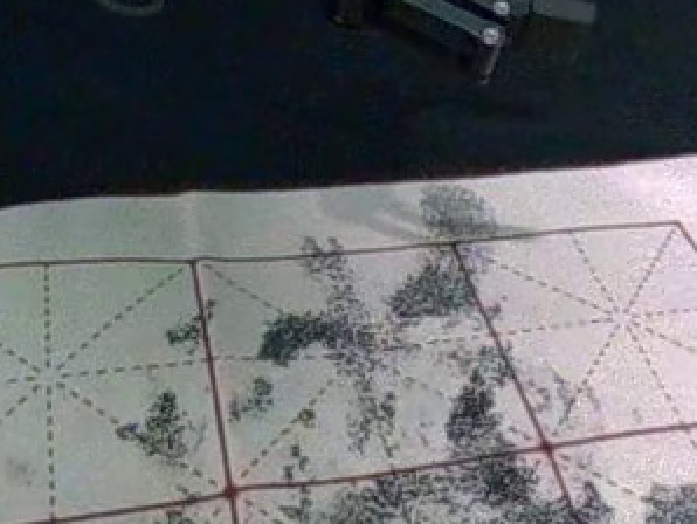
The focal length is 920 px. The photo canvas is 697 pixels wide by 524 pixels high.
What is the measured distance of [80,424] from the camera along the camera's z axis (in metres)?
0.277

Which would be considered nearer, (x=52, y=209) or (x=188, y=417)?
(x=188, y=417)

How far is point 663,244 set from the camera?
363mm

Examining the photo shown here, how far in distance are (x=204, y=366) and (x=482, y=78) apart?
0.124 meters

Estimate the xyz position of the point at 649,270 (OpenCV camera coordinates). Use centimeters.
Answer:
(11.6, 0.3, 35.1)

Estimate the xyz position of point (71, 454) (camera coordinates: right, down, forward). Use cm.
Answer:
(-8.1, 5.7, 26.9)

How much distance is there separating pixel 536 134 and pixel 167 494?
239 millimetres

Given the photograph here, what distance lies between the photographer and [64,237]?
337mm

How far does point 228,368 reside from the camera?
297mm

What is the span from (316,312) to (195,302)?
0.042 m

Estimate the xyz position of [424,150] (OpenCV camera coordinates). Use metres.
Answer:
(0.033, -0.047, 0.398)

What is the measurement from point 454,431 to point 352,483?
0.038 m

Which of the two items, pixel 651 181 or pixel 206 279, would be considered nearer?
pixel 206 279

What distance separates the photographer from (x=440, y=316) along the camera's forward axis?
1.064 feet

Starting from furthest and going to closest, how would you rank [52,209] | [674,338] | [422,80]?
1. [422,80]
2. [52,209]
3. [674,338]

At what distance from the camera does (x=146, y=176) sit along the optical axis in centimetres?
36.6

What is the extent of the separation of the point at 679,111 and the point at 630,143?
43 millimetres

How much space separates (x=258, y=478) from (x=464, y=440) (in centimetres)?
6.5

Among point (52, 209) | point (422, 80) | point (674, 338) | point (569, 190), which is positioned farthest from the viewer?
point (422, 80)

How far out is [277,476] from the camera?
0.267 m

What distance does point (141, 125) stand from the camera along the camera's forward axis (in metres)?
0.391

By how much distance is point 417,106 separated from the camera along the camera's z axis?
1.386 feet
